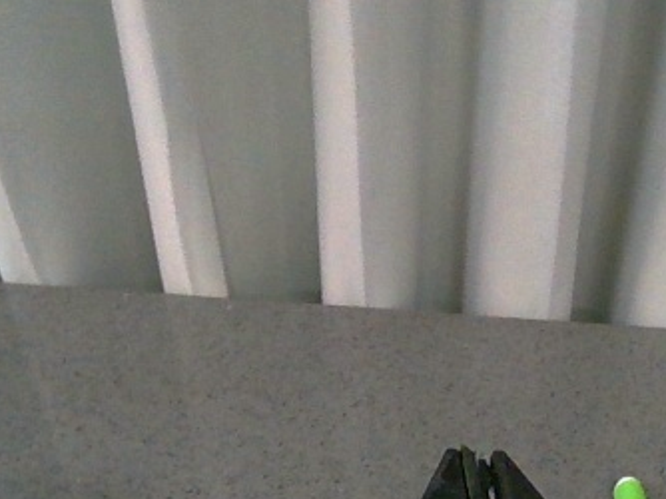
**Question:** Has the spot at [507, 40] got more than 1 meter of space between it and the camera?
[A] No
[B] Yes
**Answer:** A

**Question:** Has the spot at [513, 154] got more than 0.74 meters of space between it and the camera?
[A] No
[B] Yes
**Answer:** A

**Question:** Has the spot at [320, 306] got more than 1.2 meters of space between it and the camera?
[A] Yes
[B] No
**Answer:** B

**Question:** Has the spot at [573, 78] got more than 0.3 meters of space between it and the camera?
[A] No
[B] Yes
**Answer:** B

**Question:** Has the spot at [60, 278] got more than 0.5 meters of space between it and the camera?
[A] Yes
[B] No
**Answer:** A

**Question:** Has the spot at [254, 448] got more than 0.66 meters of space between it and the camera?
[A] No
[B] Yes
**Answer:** A

